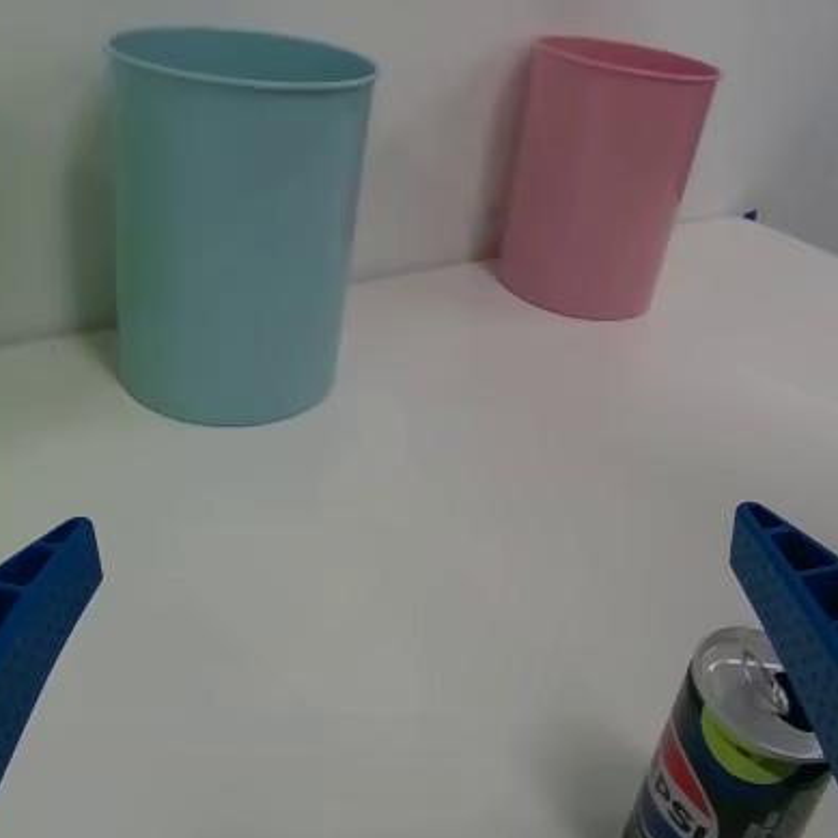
Query: For the light blue bin at x=238, y=225, is its width over 30 cm?
A: No
B: Yes
Result: A
Query: What's your best estimate of how long the light blue bin at x=238, y=225 is?
A: 57.7 cm
B: 26.7 cm
Result: B
Query: Give me the depth of the light blue bin at x=238, y=225.
A: 101.2 cm
B: 48.7 cm
Result: B
